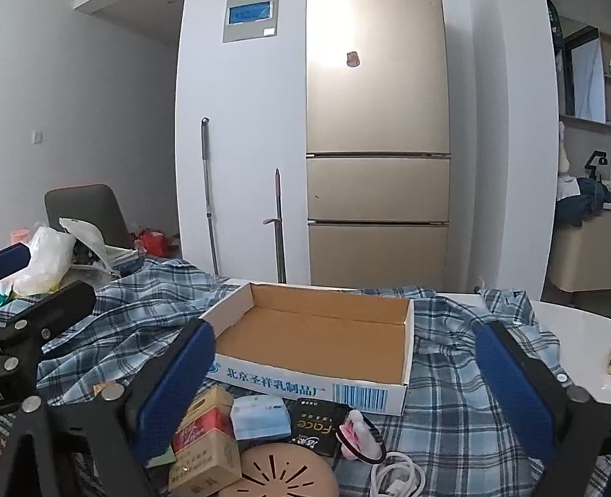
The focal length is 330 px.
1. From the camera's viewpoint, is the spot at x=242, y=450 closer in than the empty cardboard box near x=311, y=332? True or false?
True.
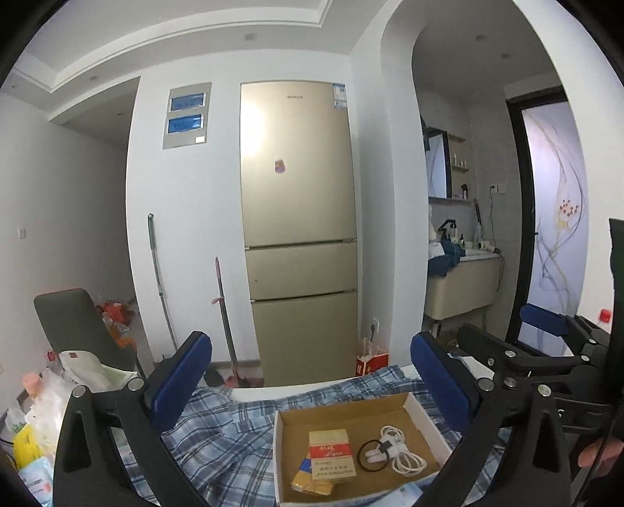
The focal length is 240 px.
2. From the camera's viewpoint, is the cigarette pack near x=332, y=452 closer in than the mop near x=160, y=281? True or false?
True.
